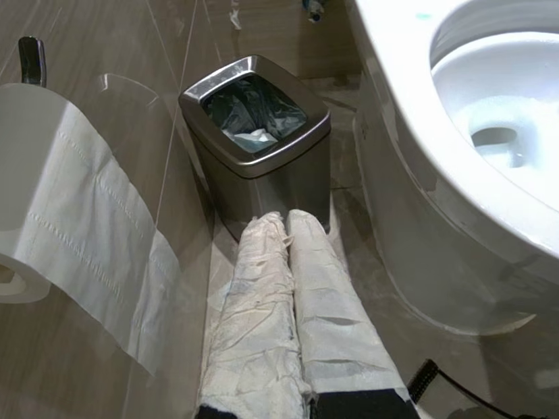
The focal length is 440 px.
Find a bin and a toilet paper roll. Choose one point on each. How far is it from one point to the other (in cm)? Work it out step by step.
Bin: pixel (257, 117), depth ≈ 80.9 cm
Toilet paper roll: pixel (38, 208), depth ≈ 21.4 cm
Gap in the image plane ≈ 26.3 cm
Depth gap = 80.9 - 21.4 = 59.5 cm
Distance = √(gap in the image plane² + depth gap²) = √(26.3² + 59.5²) = 65.1 cm
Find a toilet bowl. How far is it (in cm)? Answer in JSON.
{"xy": [515, 117], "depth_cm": 63.4}
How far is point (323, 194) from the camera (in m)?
0.777
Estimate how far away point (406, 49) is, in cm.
50.7
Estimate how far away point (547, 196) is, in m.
0.561
